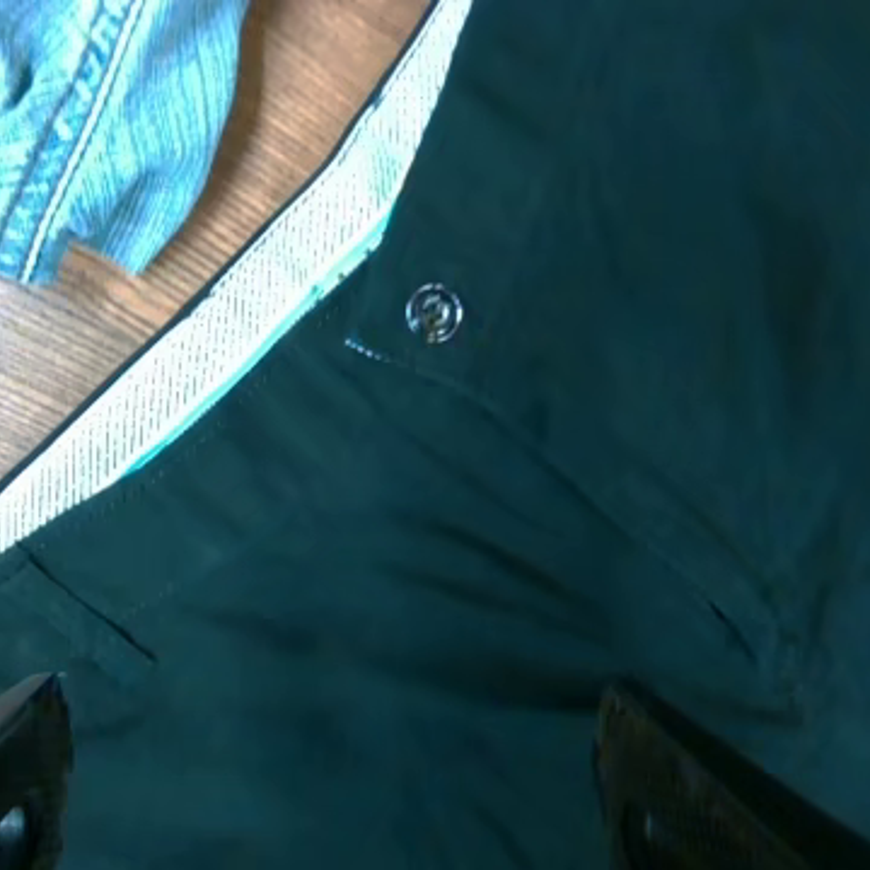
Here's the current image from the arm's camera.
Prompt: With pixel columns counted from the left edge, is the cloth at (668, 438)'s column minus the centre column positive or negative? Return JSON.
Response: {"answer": "positive"}

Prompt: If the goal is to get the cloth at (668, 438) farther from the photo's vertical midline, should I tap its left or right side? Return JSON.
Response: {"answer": "left"}

